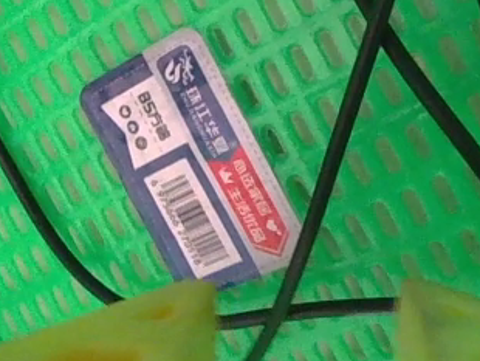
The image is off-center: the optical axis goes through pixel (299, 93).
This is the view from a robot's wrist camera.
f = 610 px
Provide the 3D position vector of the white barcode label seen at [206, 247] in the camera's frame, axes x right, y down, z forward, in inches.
-0.8, 1.3, 5.3
